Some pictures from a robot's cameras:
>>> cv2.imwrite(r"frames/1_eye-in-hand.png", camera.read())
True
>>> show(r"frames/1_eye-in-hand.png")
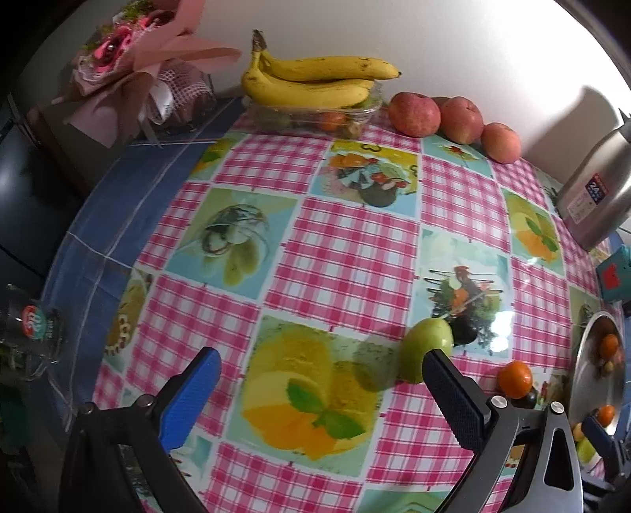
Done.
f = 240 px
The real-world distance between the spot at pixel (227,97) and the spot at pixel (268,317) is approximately 463 millimetres.
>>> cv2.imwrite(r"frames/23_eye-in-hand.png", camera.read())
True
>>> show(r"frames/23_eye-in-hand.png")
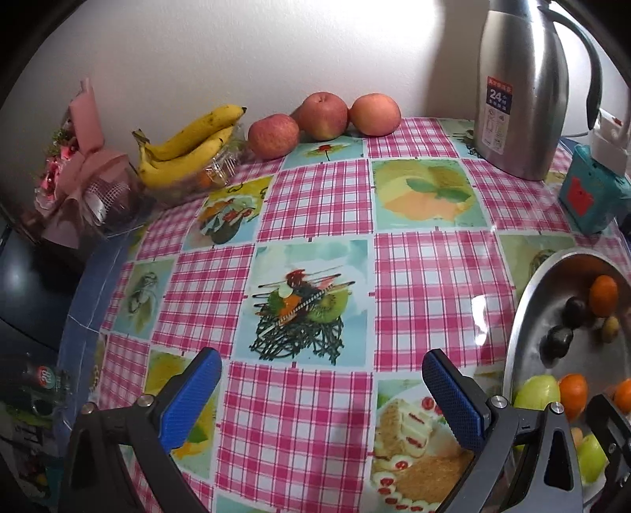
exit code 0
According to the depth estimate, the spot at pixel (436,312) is 172 millimetres from the camera.
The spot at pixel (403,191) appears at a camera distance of 239 millimetres.
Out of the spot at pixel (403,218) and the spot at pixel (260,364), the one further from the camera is the spot at pixel (403,218).
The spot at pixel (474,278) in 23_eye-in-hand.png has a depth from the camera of 175 millimetres.
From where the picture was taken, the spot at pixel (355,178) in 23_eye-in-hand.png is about 265 millimetres away.
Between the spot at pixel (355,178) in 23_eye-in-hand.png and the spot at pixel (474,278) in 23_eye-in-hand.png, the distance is 172 millimetres.
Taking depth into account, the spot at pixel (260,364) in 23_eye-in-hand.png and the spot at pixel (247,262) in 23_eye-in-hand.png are 109 millimetres apart.
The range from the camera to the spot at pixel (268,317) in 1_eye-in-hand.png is 200 millimetres.
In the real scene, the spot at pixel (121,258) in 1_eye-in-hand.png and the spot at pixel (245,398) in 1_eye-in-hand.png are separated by 231 millimetres, point to point.
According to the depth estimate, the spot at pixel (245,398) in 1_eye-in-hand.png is 174 millimetres from the camera.
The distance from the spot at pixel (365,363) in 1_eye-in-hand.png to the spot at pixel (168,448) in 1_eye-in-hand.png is 158 millimetres.
